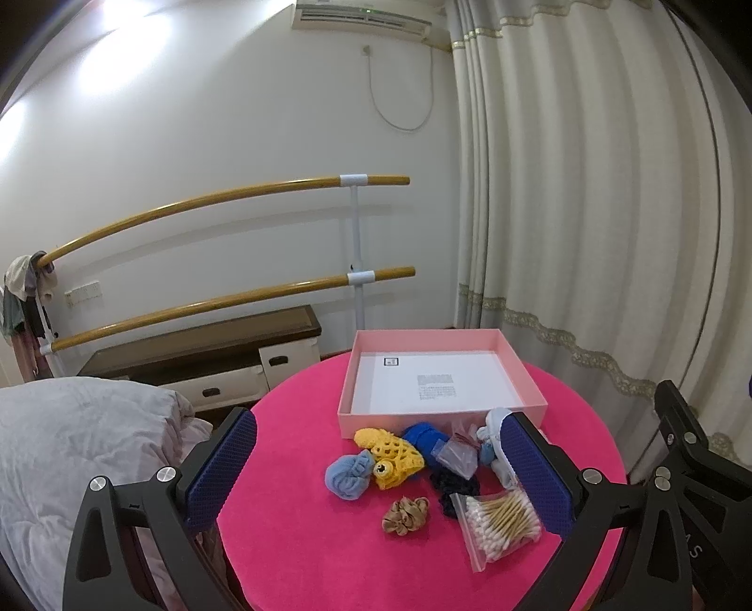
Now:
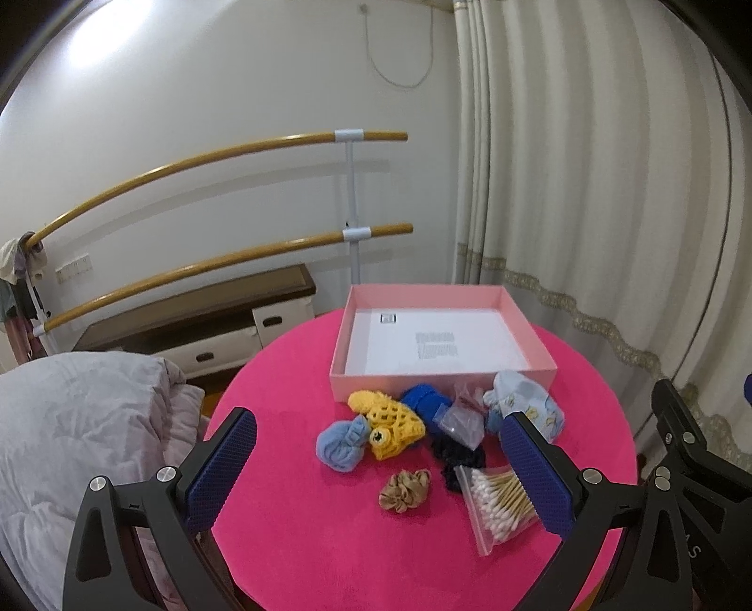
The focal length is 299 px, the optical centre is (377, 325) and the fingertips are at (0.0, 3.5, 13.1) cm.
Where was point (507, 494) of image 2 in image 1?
[499, 517]
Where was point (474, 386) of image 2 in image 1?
[469, 423]
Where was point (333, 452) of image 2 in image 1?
[341, 482]
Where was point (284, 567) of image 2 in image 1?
[292, 583]
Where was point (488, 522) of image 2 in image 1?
[481, 543]
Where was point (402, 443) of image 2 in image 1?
[403, 475]
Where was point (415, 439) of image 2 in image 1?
[415, 470]
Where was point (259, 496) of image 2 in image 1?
[270, 520]
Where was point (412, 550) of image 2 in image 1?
[412, 569]
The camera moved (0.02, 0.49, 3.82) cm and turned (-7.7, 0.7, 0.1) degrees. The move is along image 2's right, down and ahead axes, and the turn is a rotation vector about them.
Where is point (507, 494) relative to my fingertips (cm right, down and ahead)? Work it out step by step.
Match in image 1: (499, 517)
Lens distortion: too large to triangulate
Depth ≈ 21.6 cm
Right of the camera ≈ 11.5 cm
Down from the camera ≈ 15.0 cm
Offset = (right, down, depth) - fingertips = (11.5, 15.0, 21.6) - (0.0, 3.5, 13.1) = (11.5, 11.5, 8.5) cm
Between the fingers? no
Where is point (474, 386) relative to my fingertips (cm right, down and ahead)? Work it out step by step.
Match in image 1: (469, 423)
Lens distortion: too large to triangulate
Depth ≈ 33.2 cm
Right of the camera ≈ 11.3 cm
Down from the camera ≈ 7.1 cm
Offset = (right, down, depth) - fingertips = (11.3, 7.1, 33.2) - (0.0, 3.5, 13.1) = (11.3, 3.6, 20.1) cm
Between the fingers? no
